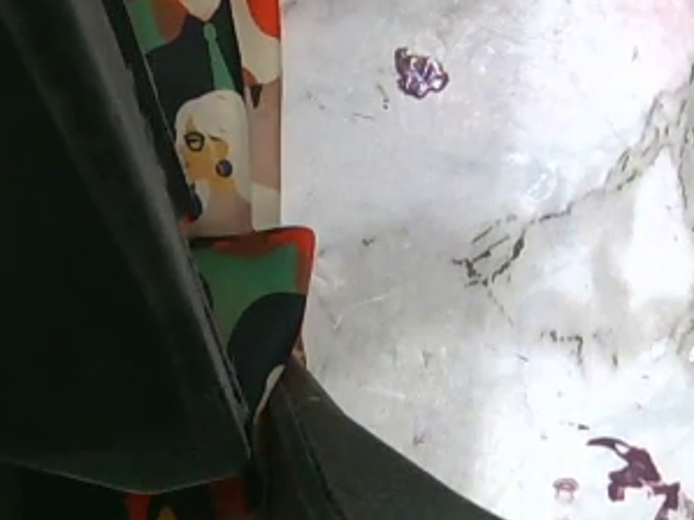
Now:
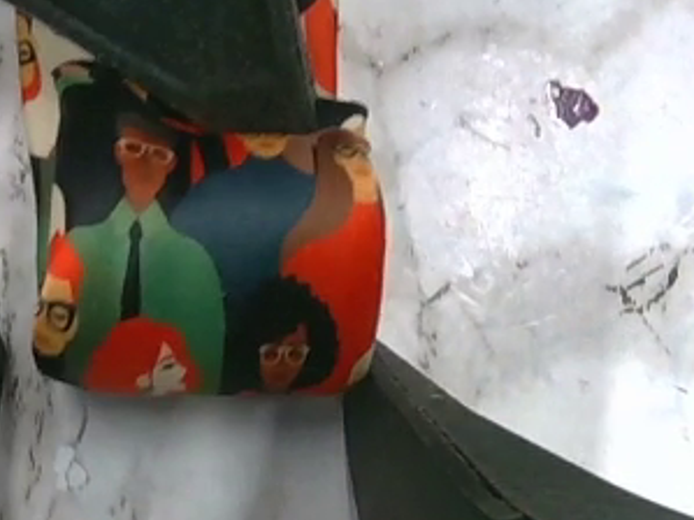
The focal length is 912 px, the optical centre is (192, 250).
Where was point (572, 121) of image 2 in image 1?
[420, 91]
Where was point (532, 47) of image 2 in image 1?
[381, 12]
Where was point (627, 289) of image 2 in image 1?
[473, 261]
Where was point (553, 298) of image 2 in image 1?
[399, 273]
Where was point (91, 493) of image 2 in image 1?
out of view
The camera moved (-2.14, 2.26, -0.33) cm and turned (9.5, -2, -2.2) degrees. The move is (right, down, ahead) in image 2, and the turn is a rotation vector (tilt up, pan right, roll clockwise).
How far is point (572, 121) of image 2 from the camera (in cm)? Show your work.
Match in image 1: (420, 91)
Lens distortion: small
Without the rotation = (420, 91) rotated by (-9.5, 2, 2.2) degrees = (454, 252)
Parallax in y = 252 - 121 = 131 px
Pixels from centre = 252 - 250 = 2 px
Depth = (focal length · move down - pixels from centre · move ahead) / parallax = (912 · 2.26 - 2 · (-0.33)) / 131 = (2061.12 - (-0.66)) / 131 = 2061.78 / 131 = 15.7 cm
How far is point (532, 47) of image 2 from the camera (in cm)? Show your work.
Match in image 1: (381, 12)
Lens distortion: small
Without the rotation = (381, 12) rotated by (-9.5, 2, 2.2) degrees = (415, 175)
Parallax in y = 175 - 47 = 128 px
Pixels from centre = 175 - 250 = -75 px
Depth = (focal length · move down - pixels from centre · move ahead) / parallax = (912 · 2.26 - (-75) · (-0.33)) / 128 = (2061.12 - 24.75) / 128 = 2036.37 / 128 = 15.9 cm
